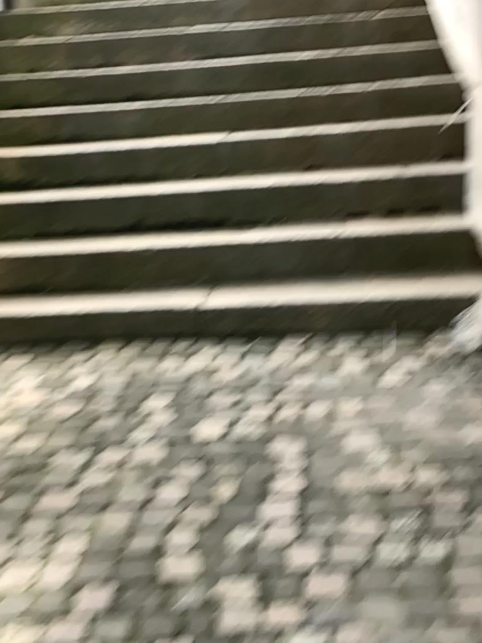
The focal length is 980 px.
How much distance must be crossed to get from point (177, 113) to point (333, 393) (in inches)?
85.5

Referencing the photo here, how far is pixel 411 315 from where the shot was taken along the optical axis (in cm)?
350

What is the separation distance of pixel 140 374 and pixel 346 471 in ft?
3.04

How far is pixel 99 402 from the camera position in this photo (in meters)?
3.11

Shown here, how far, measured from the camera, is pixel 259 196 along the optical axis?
4154mm

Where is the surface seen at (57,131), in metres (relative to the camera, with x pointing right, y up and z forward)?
(-0.87, 0.90, 4.64)

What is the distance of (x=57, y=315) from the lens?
3697 millimetres

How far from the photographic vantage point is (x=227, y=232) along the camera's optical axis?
159 inches

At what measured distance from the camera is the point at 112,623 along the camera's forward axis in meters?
2.14

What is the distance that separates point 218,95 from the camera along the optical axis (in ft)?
15.9

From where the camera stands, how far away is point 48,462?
279 centimetres

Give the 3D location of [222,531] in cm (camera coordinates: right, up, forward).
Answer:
(-4, -51, 242)

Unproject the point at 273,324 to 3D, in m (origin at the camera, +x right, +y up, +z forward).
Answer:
(0.12, -0.01, 3.55)

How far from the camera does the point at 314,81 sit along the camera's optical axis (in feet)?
15.9

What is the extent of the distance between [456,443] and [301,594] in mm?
730
